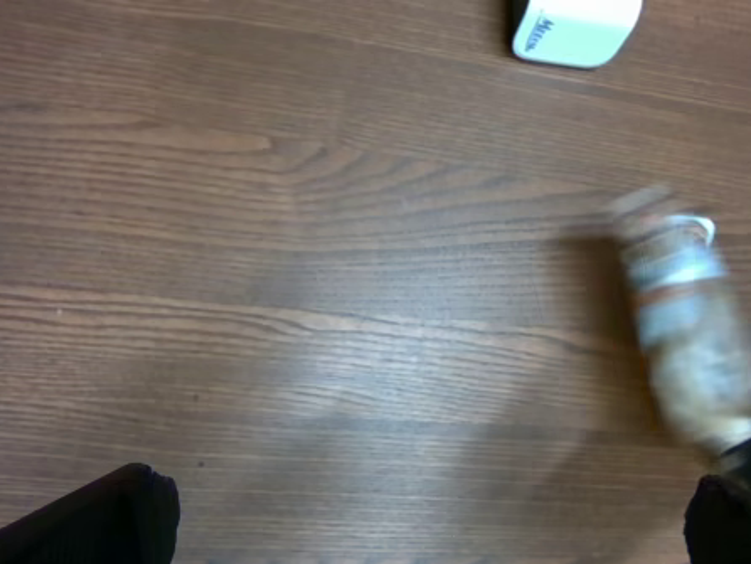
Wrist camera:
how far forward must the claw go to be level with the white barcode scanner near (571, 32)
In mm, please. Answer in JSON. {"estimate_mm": 395}
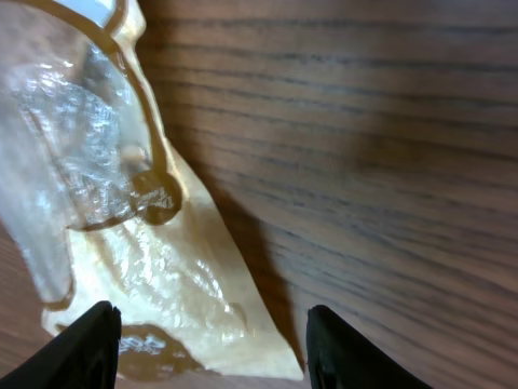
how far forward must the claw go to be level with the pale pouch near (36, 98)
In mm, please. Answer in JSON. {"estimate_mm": 55}
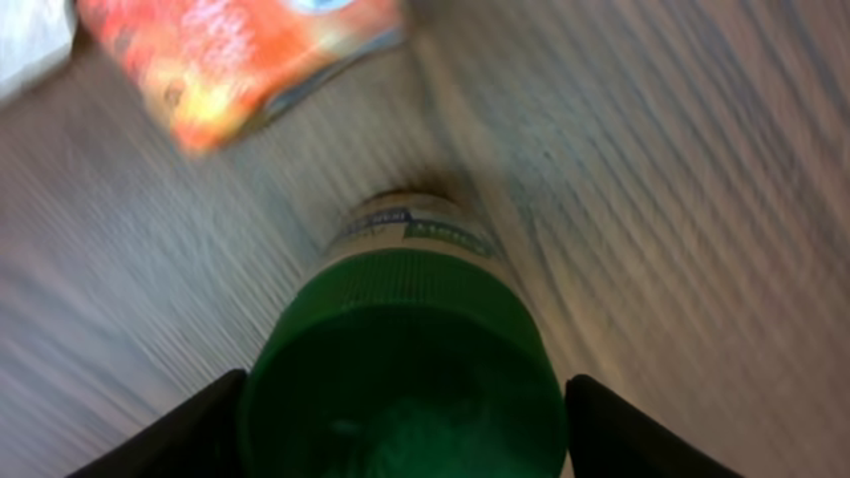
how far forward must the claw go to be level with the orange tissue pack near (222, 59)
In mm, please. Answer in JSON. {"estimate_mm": 51}
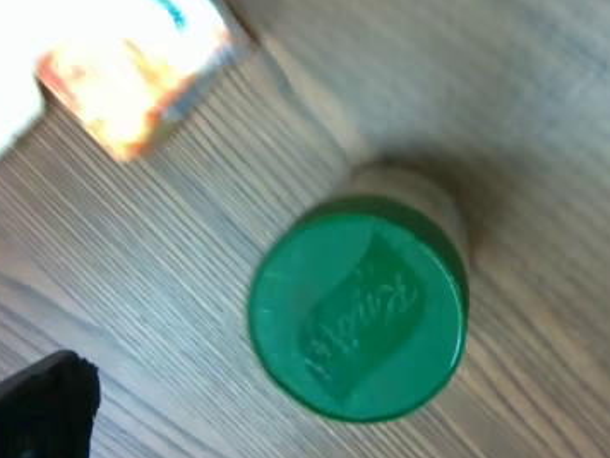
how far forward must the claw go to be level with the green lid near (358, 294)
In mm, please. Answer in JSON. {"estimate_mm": 59}
